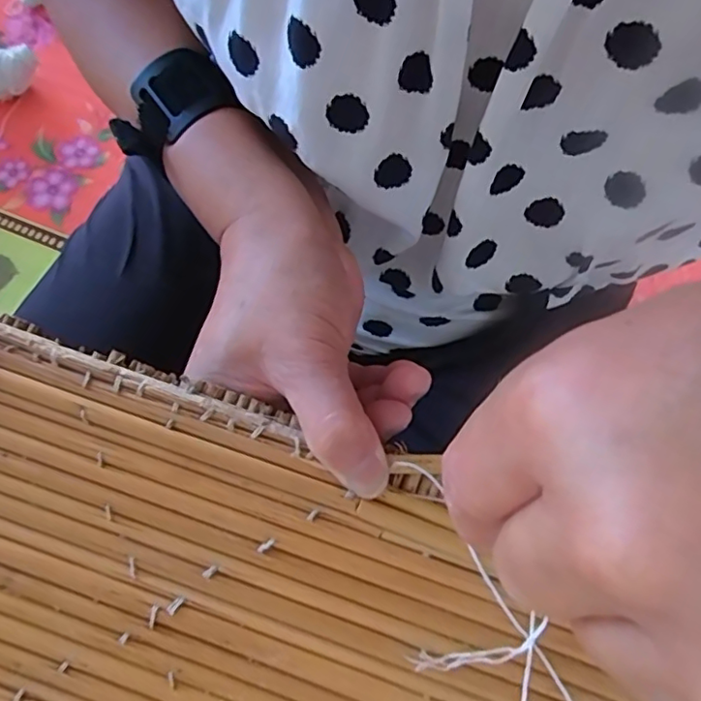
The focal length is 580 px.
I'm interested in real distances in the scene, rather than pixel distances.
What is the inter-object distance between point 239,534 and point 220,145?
0.507 feet

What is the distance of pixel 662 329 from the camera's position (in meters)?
0.099

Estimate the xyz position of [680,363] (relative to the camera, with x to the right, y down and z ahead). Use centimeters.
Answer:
(5.2, 0.2, 9.3)

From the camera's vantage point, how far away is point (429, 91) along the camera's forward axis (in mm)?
204

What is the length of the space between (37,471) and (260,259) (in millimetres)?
105

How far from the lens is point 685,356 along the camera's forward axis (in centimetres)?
9.4

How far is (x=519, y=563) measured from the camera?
0.119 metres

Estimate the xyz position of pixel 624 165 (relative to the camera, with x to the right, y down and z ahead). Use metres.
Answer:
(0.110, -0.076, 0.229)

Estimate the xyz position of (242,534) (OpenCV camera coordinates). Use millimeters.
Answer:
(-36, 60, 201)

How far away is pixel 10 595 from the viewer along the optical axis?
0.633ft

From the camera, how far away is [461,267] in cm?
28.0

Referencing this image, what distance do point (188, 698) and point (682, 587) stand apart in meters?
0.164

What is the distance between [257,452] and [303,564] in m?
0.040

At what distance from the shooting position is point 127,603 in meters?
0.195

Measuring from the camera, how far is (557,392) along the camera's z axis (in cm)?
10.0

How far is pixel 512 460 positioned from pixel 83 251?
28.1cm

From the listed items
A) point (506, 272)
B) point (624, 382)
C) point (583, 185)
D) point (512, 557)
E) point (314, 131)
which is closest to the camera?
point (624, 382)

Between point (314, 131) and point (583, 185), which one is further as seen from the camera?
point (583, 185)

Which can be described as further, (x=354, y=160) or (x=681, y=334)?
(x=354, y=160)

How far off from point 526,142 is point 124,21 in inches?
7.73

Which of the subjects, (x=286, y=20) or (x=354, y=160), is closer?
(x=286, y=20)

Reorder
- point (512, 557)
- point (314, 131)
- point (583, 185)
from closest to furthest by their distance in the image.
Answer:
point (512, 557)
point (314, 131)
point (583, 185)

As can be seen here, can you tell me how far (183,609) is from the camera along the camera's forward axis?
19.7 centimetres
